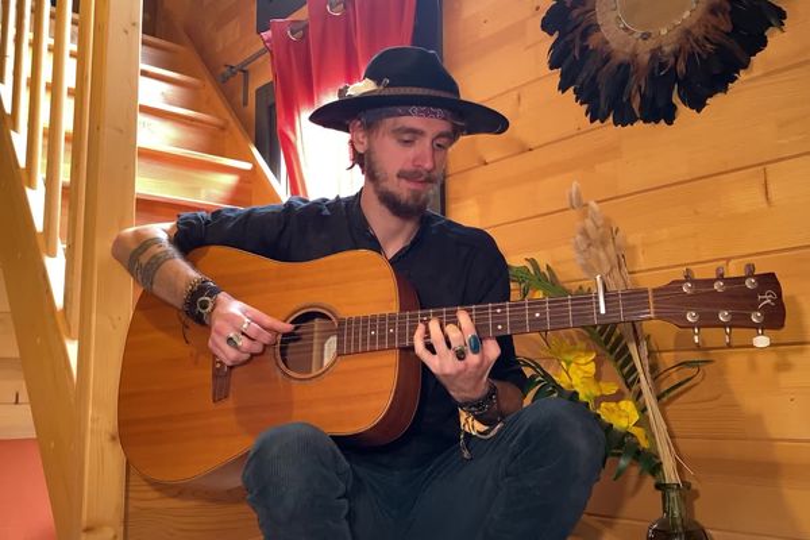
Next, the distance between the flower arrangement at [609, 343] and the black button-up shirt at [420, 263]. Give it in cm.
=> 35 centimetres.
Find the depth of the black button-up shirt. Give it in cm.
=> 200 centimetres.
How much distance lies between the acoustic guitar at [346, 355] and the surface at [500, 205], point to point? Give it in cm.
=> 78 centimetres.
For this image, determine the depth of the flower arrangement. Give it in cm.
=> 203 centimetres.
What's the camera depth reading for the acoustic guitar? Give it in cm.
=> 178 centimetres.
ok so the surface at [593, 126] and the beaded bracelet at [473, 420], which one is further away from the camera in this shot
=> The surface at [593, 126].
